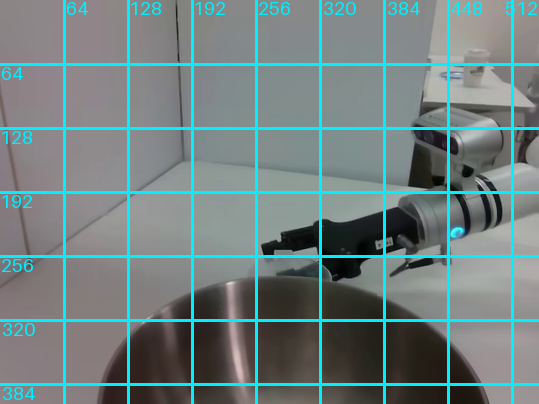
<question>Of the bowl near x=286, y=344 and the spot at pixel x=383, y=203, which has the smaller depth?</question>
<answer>bowl near x=286, y=344</answer>
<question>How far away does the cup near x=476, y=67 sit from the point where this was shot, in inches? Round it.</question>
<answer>70</answer>
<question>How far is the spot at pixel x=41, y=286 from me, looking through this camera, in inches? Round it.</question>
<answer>21</answer>
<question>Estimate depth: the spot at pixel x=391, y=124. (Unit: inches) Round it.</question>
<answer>32</answer>
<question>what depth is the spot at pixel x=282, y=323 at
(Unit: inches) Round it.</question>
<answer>16</answer>
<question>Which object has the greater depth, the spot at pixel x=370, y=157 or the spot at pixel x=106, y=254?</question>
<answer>spot at pixel x=370, y=157</answer>
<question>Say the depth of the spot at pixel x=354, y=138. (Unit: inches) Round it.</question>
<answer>33</answer>
